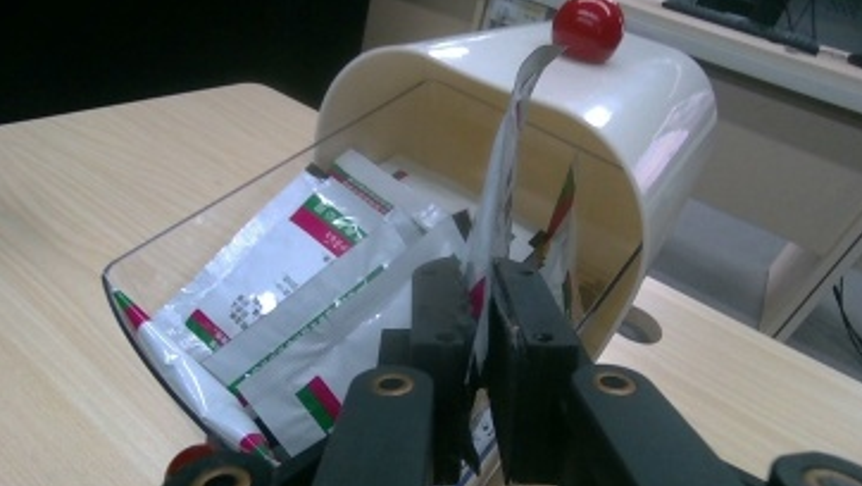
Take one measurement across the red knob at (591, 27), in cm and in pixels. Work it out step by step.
Actual size ≈ 2.4 cm
Edges: (553, 27), (622, 27)
Apparent size = 622 - 553 = 69 px
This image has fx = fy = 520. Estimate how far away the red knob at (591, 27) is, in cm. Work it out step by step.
Distance from the camera = focal length × actual size / apparent size = 520 × 2.4 / 69 = 18.1 cm
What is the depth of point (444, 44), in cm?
17.5
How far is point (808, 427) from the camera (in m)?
0.367
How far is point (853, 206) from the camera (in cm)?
120.4
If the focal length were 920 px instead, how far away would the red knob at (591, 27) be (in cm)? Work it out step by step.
Distance from the camera = focal length × actual size / apparent size = 920 × 2.4 / 69 = 32.0 cm
